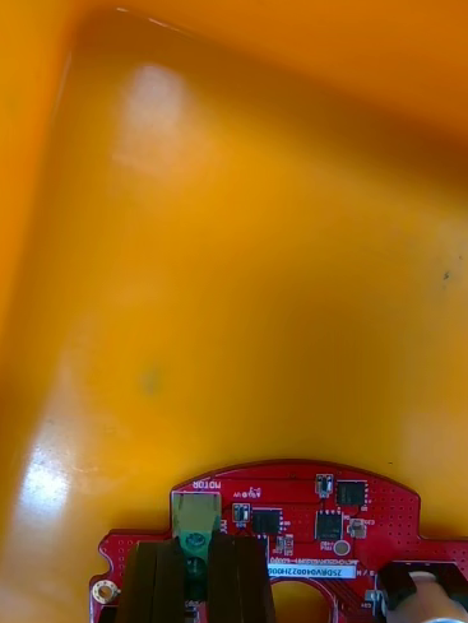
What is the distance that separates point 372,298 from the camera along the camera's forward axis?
97 mm

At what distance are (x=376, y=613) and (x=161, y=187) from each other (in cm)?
10.1

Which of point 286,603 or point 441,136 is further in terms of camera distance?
point 286,603

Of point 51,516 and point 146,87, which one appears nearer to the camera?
point 146,87

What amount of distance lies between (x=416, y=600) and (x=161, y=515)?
5.5 centimetres

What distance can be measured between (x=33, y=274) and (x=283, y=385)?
5.4cm

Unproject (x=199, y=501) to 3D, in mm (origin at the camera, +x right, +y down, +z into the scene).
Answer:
(-7, 41, 107)

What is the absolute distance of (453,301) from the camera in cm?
9.8

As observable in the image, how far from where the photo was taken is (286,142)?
8.9 centimetres

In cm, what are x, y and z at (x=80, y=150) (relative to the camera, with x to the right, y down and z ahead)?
(-2.7, -2.9, 8.8)

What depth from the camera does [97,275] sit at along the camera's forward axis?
95 mm

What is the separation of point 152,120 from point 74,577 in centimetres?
10.5

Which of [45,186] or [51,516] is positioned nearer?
[45,186]

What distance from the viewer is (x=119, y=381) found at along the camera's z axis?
0.333 ft

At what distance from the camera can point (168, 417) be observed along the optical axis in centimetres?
10.4

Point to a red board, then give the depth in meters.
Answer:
[316,535], 0.106 meters

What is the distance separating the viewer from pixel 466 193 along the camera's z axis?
9.2 cm

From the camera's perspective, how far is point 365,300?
0.319 feet
